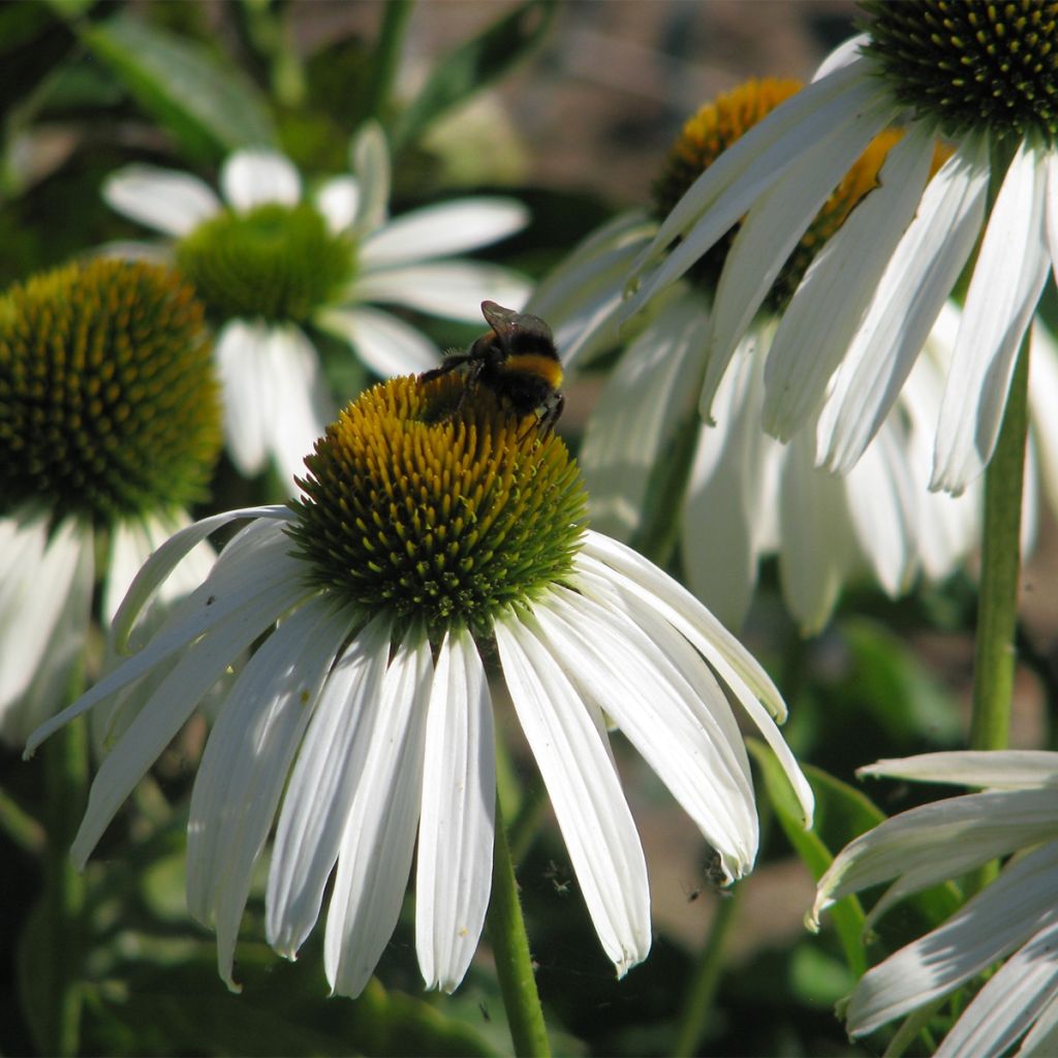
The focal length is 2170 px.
The span of the white coneflower @ (415, 696) from edge to edge is 0.074 m.
A grasp on the shaded white petal @ (254, 767) requires a jaw opening of about 0.008 m.
A grasp on the spiky flower disc @ (437, 503) requires a jaw opening of about 0.031 m.
The maximum extent of the shaded white petal @ (254, 767) is roughly 0.039 m.
